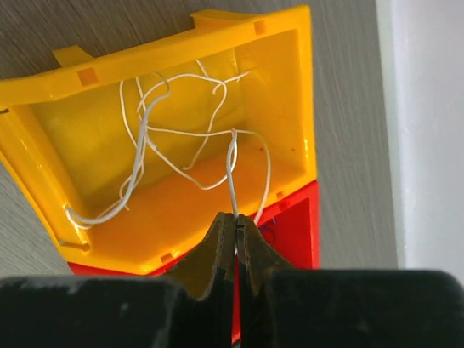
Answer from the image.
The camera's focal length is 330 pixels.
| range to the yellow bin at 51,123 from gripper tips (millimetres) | 141 |
